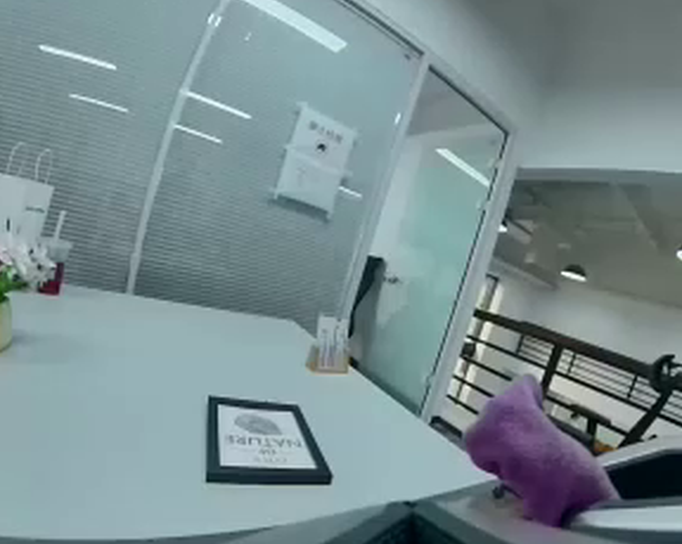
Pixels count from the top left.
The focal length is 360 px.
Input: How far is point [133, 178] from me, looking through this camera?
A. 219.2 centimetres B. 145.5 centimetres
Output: B
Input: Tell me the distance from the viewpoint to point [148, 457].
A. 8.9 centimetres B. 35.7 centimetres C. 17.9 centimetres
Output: B
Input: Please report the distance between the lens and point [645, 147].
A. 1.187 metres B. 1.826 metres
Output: B
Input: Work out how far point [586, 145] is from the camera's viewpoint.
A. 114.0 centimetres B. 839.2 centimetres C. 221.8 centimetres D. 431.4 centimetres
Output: C
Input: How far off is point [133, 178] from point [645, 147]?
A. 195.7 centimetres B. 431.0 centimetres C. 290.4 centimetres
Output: C
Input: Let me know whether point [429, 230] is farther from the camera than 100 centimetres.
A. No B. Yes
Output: B
